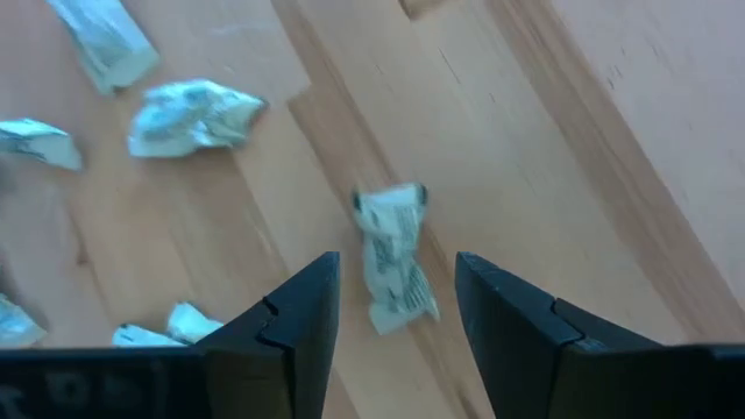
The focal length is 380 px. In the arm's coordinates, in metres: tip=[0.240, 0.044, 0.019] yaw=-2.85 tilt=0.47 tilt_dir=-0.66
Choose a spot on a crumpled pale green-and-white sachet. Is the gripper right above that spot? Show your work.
Crumpled pale green-and-white sachet: at (394, 271)
Going straight down, the gripper lands at: (419, 262)
Offset right in the picture ≈ -0.008 m
Offset up in the picture ≈ -0.004 m
Picture right, in the arm's axes = (cos(yaw), sin(yaw)) = (cos(-2.85), sin(-2.85)) = (-0.958, -0.287)
Picture up, in the arm's axes = (-sin(yaw), cos(yaw)) = (0.287, -0.958)
Move = offset right × picture right + offset up × picture up = -0.008 × (-0.958, -0.287) + (-0.004) × (0.287, -0.958) = (0.007, 0.006) m
Target = tip + move = (0.240, 0.044) + (0.007, 0.006) = (0.247, 0.050) m
Length of the move = √(0.007² + 0.006²) = 0.009 m
Lined up (within 0.02 m)? 0.009 < 0.02, so yes
